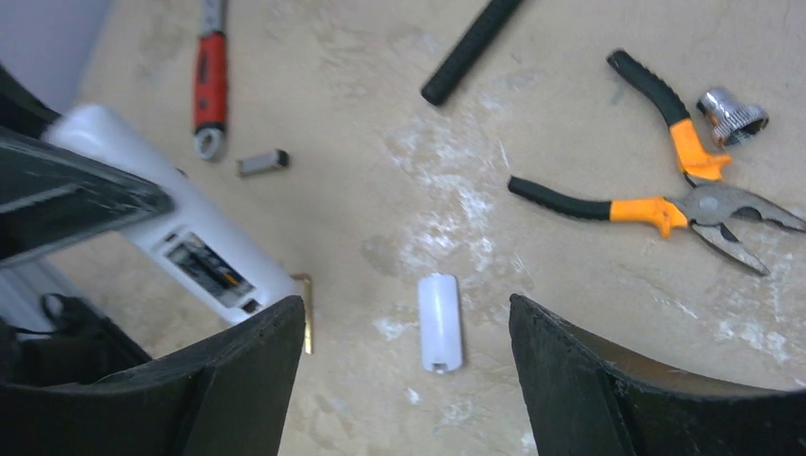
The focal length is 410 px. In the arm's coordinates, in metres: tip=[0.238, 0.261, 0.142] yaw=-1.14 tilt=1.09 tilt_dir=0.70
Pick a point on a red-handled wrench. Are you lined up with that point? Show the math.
Red-handled wrench: at (211, 61)
Where the gripper would land if lowered straight down: (499, 313)
Error right in the image ~ -0.264 m
Error up in the image ~ 0.242 m
Image right, in the arm's axes = (cos(yaw), sin(yaw)) = (cos(-1.14), sin(-1.14)) = (0.418, -0.909)
Image up, in the arm's axes = (-sin(yaw), cos(yaw)) = (0.909, 0.418)
Move = error right * image right + error up * image up = -0.264 * (0.418, -0.909) + 0.242 * (0.909, 0.418) = (0.110, 0.341) m
Goal = tip + move = (0.238, 0.261) + (0.110, 0.341) = (0.348, 0.602) m
Length of the move = sqrt(0.110**2 + 0.341**2) = 0.358 m
Lined up (within 0.02 m)? 0.358 >= 0.02, so no
